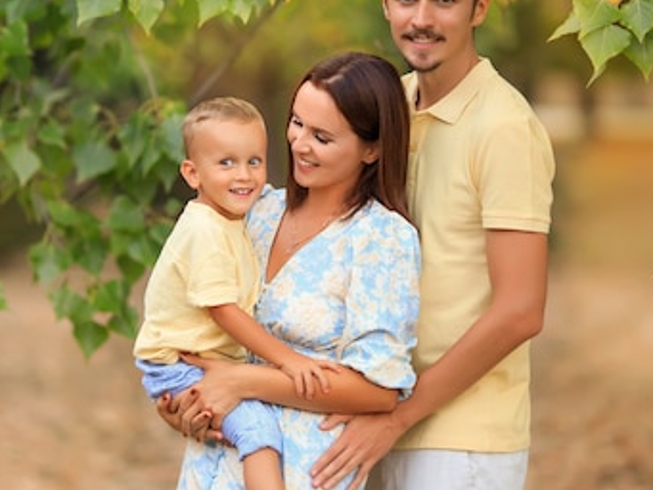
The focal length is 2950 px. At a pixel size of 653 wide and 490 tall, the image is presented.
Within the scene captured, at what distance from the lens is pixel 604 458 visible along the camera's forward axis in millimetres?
17946

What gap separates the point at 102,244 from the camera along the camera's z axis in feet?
28.9

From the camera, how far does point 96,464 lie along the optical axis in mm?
17870

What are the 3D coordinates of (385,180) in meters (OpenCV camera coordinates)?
(0.11, -0.12, 5.70)

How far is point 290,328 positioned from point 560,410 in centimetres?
1475

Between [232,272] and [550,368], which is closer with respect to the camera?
[232,272]

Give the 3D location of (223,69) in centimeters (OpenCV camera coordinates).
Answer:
(-34, -58, 970)

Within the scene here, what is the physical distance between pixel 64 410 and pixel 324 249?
47.7 ft

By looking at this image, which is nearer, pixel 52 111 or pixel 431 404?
pixel 431 404

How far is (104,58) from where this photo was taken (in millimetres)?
9953

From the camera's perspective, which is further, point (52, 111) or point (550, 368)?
point (550, 368)

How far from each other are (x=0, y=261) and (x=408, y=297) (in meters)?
21.6

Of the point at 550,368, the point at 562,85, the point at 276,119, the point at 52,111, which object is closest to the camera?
the point at 52,111

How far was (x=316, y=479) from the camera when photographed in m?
5.56

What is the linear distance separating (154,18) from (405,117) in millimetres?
1024

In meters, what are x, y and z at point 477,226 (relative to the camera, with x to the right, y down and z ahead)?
(0.30, -0.04, 5.81)

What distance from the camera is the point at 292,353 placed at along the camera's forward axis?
5603mm

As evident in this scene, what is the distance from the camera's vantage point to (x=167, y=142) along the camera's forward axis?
8.31 metres

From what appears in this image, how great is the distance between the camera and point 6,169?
28.7 feet

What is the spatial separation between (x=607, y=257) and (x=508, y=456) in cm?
2831

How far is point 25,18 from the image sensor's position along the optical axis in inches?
329

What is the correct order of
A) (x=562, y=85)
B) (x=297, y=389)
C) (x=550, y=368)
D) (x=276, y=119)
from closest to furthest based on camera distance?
(x=297, y=389)
(x=550, y=368)
(x=276, y=119)
(x=562, y=85)

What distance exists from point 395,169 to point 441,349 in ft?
1.27
